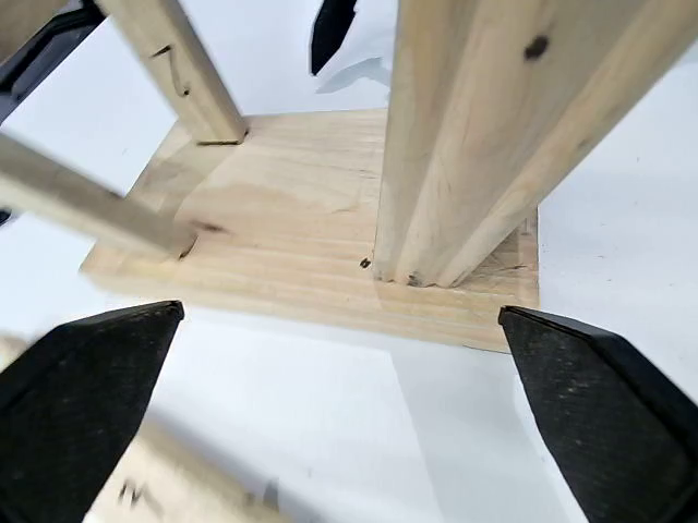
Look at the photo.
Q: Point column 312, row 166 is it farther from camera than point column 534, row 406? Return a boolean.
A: True
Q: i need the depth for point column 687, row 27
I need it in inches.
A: 1.9 in.
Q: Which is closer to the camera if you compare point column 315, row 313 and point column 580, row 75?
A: Point column 580, row 75 is closer.
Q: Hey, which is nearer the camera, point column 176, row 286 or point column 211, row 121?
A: Point column 176, row 286 is closest.
